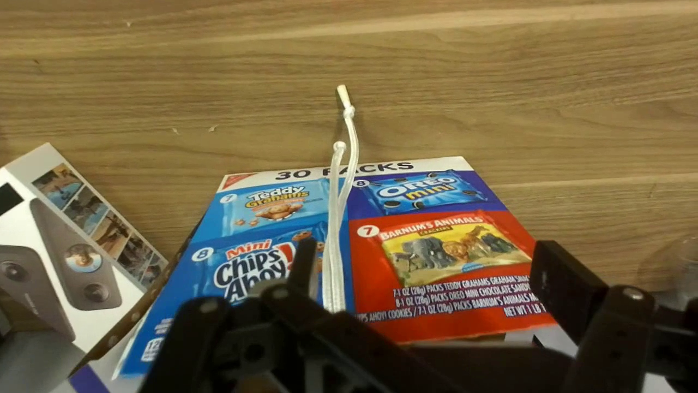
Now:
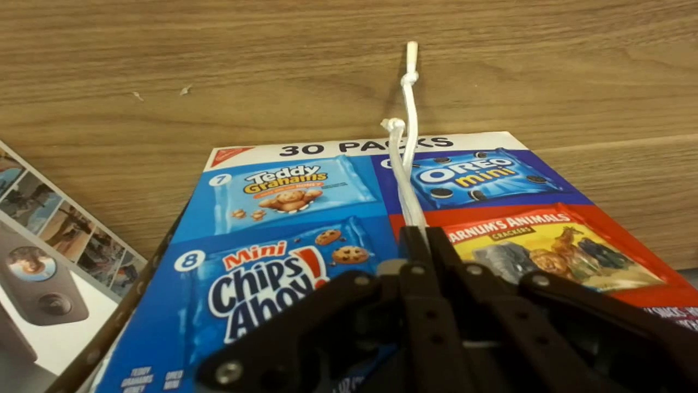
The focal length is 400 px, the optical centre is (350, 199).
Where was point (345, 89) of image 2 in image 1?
[336, 132]
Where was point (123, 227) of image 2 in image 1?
[153, 234]
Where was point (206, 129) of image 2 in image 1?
[226, 158]
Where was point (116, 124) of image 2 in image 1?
[157, 152]
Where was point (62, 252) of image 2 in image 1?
[107, 250]
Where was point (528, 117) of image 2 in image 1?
[482, 159]
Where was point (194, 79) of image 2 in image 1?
[219, 120]
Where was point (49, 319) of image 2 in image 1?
[90, 305]
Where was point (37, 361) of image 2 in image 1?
[74, 341]
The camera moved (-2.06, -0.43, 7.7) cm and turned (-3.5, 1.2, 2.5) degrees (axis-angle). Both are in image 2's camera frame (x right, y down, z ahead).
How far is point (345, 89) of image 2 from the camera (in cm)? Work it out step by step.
Match in image 1: (336, 132)
Lens distortion: small
Without the rotation = (336, 132) rotated by (3.5, -1.2, -2.5) degrees = (324, 107)
Disparity in x = 324 - 345 = -21 px
Pixels from centre = 324 - 350 = -26 px
Depth = (focal length × move right - pixels from centre × move ahead) / disparity = (400 × (-2.06) - (-26) × 7.7) / (-21) = (-824 - (-200.2)) / (-21) = -623.8 / (-21) = 29.7 cm
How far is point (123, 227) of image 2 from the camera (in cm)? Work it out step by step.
Match in image 1: (153, 234)
Lens distortion: small
Without the rotation = (153, 234) rotated by (3.5, -1.2, -2.5) degrees = (145, 219)
Disparity in x = 145 - 123 = 22 px
Pixels from centre = 145 - 350 = -205 px
Depth = (focal length × move right - pixels from centre × move ahead) / disparity = (400 × (-2.06) - (-205) × 7.7) / 22 = (-824 - (-1578.5)) / 22 = 754.5 / 22 = 34.3 cm
